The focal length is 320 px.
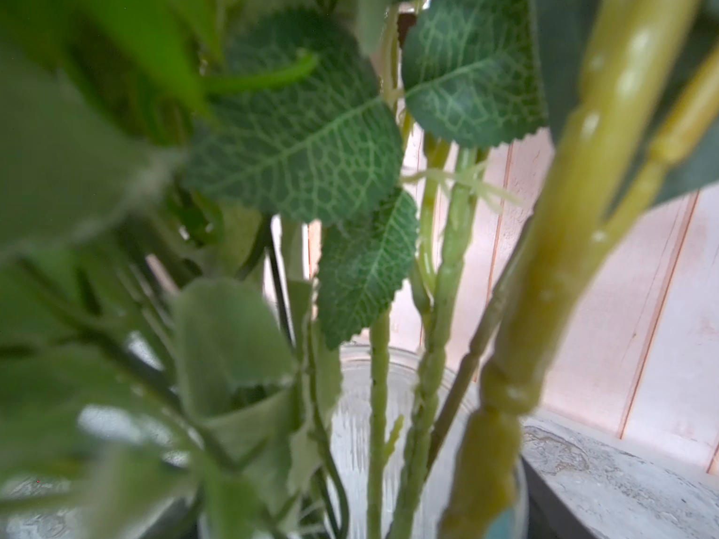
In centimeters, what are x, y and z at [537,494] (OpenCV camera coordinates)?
(3.7, 4.4, 6.6)

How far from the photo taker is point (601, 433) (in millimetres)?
314

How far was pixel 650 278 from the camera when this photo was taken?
28.2 cm

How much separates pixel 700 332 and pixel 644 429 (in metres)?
0.11

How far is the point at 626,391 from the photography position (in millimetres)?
315

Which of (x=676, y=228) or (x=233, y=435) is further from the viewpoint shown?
(x=676, y=228)

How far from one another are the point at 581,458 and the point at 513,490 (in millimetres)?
302

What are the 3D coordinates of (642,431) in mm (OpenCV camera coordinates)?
(282, 151, 316)

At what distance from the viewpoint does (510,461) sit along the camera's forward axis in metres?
0.07

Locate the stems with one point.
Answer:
(425, 399)

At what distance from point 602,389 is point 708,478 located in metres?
0.09

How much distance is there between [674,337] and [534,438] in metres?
0.15

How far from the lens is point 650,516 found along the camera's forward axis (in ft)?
0.80

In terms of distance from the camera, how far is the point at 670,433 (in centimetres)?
30.3

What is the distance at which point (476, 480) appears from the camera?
6.6 cm

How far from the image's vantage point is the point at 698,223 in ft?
0.83
